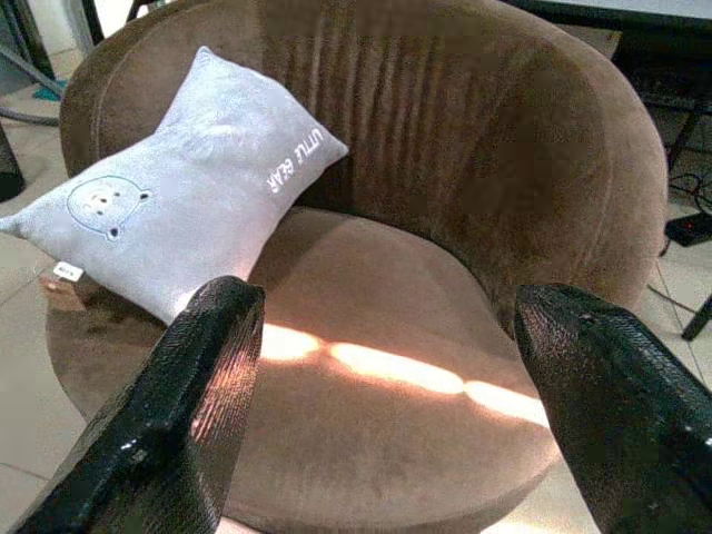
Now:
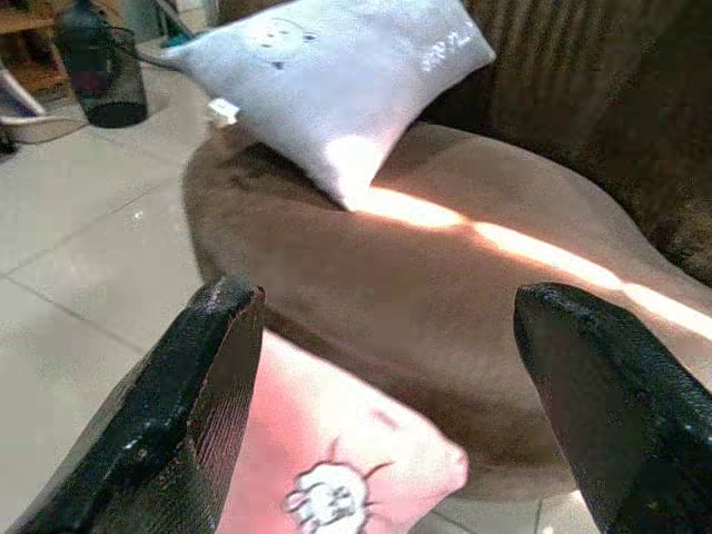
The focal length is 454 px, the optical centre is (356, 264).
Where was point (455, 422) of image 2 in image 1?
out of view
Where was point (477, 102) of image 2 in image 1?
[341, 188]
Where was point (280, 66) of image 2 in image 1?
[116, 232]
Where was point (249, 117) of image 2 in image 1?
[95, 278]
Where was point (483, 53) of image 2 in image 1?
[336, 150]
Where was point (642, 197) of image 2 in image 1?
[486, 279]
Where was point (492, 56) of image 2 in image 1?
[345, 149]
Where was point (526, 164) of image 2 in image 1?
[390, 248]
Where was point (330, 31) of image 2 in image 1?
[166, 184]
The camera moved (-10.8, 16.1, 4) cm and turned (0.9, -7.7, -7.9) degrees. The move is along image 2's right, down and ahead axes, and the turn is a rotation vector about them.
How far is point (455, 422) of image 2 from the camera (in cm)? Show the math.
Same point in image 1: out of view, so can't triangulate
Estimated depth ≈ 47.0 cm
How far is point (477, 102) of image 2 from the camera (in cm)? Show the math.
Same point in image 1: (341, 188)
Lens distortion: small
With the camera's turn undone = (341, 188) rotated by (-0.9, 7.7, 7.9) degrees = (412, 198)
Parallax in y = 198 − 102 = 96 px
Pixels from centre = 198 − 264 = -66 px
Depth = (focal length × move down − pixels from centre × move ahead) ÷ parallax = (454 × 16.1 − (-66) × 4) ÷ 96 = (7309.4 − (-264)) ÷ 96 = 7573.4 ÷ 96 = 78.9 cm
